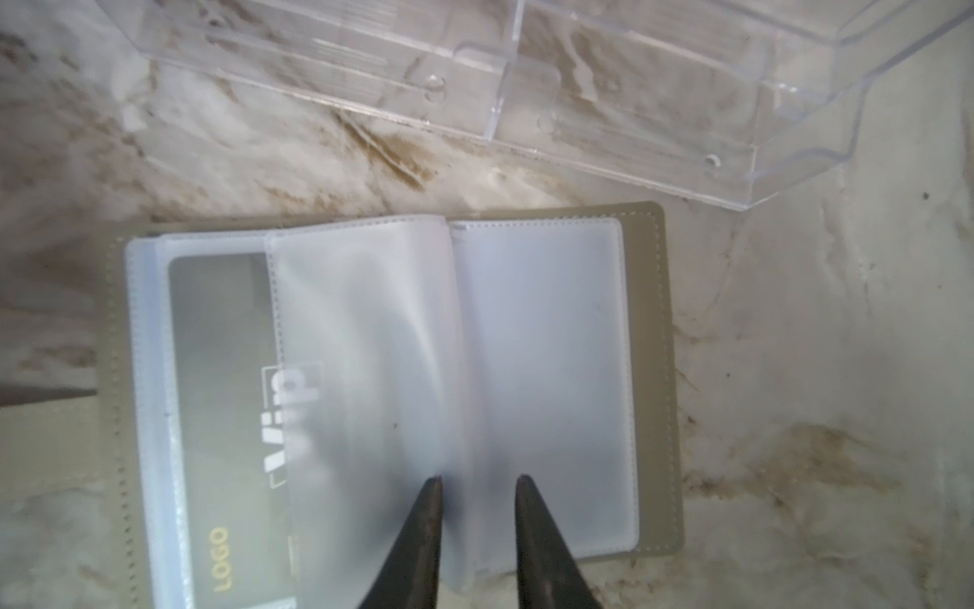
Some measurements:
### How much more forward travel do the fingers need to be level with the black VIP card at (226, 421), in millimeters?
9 mm

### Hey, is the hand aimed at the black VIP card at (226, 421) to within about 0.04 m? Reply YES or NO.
NO

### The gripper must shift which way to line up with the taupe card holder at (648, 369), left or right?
right

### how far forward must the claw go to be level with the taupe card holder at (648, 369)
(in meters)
0.033 m

